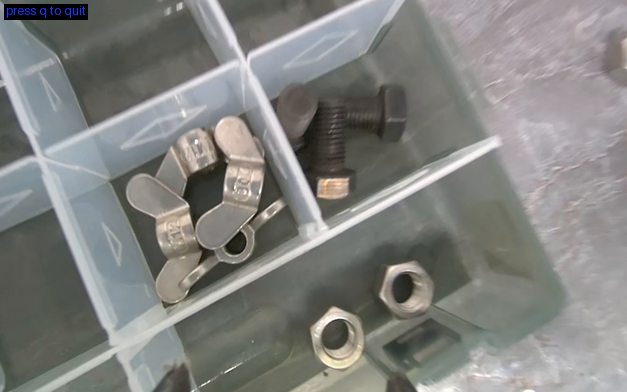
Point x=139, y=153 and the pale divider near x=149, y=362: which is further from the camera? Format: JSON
{"value": "point x=139, y=153"}
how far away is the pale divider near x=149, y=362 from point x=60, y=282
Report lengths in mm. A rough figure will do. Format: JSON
{"value_mm": 70}
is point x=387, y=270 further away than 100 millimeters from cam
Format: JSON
{"value": true}
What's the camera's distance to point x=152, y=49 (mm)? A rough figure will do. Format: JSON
{"value_mm": 165}
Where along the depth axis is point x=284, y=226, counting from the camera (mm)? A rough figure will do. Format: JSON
{"value_mm": 170}
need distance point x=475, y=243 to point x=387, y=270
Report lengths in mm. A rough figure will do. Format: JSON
{"value_mm": 50}
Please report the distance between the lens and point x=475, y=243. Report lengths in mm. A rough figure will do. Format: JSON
{"value_mm": 181}
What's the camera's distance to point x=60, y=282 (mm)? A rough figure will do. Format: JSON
{"value_mm": 150}
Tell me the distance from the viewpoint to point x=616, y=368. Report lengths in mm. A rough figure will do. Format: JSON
{"value_mm": 195}
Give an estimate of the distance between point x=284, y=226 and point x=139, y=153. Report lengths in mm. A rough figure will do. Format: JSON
{"value_mm": 73}
